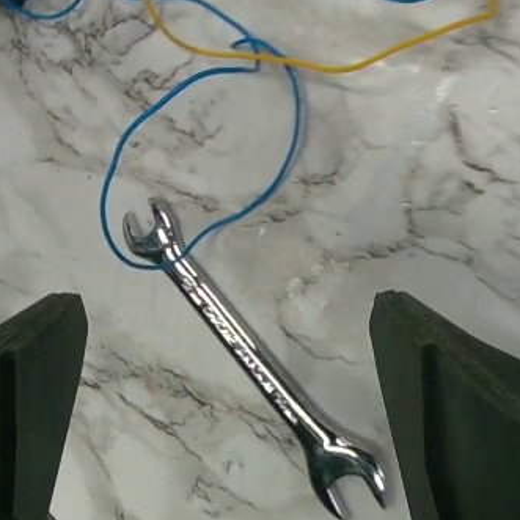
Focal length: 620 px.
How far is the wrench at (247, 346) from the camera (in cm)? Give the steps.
Physical size ≈ 12.2 cm
Opposite edges: (154, 224), (344, 474)
Size in pixels = √((344 − 154)² + (474 − 224)²) = 314 px
Distance from the camera = focal length × physical size ÷ size in pixels = 620 × 12.2 ÷ 314 = 24.1 cm
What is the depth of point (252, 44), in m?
0.240
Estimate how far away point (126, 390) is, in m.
0.269
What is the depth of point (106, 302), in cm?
27.4
